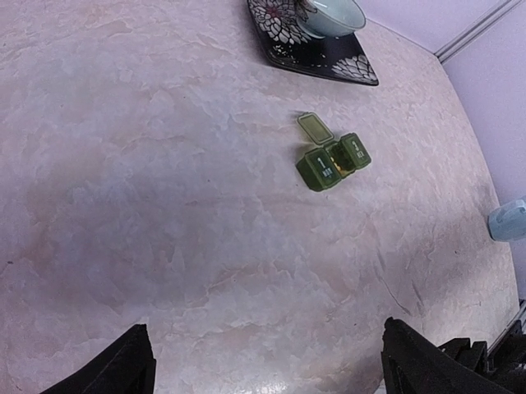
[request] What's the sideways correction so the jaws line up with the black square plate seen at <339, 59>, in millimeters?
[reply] 113 mm to the right
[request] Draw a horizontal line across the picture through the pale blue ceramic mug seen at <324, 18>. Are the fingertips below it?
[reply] Yes
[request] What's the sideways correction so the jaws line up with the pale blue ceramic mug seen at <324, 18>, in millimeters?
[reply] 78 mm to the right
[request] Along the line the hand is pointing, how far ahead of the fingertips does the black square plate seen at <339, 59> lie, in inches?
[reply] Roughly 14.9 in
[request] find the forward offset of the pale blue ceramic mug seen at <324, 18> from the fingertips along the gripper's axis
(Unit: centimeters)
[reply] Roughly 32.7 cm
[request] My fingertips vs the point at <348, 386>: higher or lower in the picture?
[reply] Higher
